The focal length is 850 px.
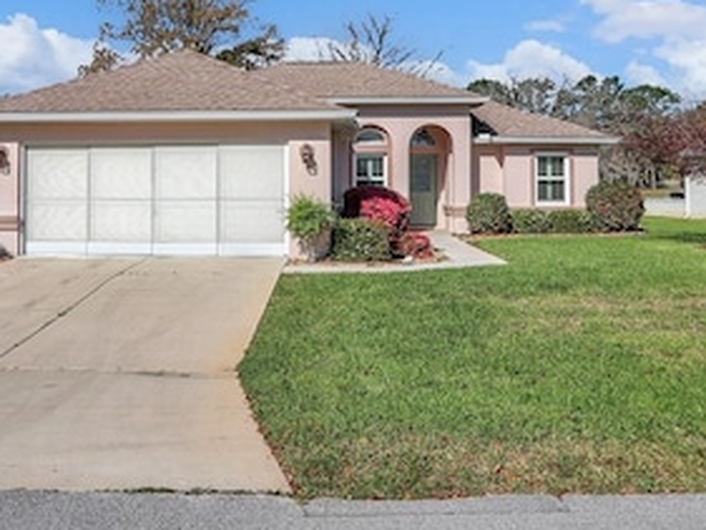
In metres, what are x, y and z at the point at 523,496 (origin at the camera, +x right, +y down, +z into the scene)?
(0.91, 1.22, 4.74)

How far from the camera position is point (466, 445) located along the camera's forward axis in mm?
5463

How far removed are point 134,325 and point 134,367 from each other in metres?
1.95

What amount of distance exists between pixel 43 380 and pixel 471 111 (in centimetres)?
1764

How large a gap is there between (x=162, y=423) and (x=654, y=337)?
5.07 meters

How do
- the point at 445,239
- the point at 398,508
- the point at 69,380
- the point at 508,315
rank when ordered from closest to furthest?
the point at 398,508, the point at 69,380, the point at 508,315, the point at 445,239

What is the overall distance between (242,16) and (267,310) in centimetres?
3112

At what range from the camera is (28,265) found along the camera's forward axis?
14.5 m

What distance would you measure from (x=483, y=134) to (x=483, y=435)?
19182 mm

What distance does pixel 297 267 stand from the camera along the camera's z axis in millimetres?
14750

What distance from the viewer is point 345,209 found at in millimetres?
19039

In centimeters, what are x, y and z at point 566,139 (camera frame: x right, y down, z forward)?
(602, -358, 2395)

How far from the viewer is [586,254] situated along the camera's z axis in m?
16.5

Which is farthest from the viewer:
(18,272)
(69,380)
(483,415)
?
(18,272)

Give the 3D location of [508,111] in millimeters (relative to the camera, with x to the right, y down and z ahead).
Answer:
(4828, -4786, 26147)

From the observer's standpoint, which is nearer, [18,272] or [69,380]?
[69,380]

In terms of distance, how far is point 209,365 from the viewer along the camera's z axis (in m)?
8.22

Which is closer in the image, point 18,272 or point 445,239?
point 18,272

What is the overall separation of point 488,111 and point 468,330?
18148 millimetres

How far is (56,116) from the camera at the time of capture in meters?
15.2

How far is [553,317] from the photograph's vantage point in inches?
386

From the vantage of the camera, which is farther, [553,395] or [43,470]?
[553,395]

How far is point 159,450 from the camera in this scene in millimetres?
5606
